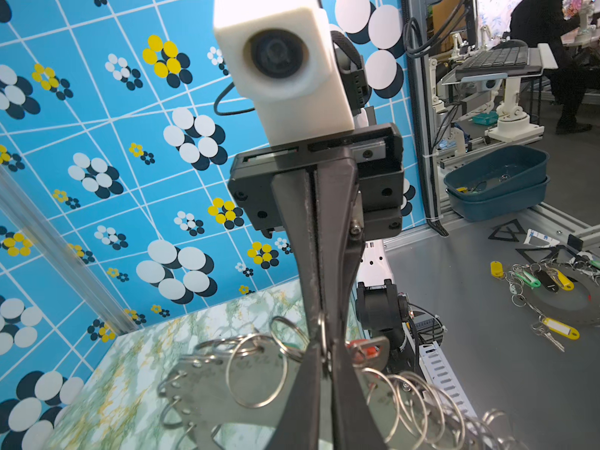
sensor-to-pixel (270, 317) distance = 679 millimeters
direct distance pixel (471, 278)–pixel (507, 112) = 859 millimeters
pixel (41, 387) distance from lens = 670 millimeters
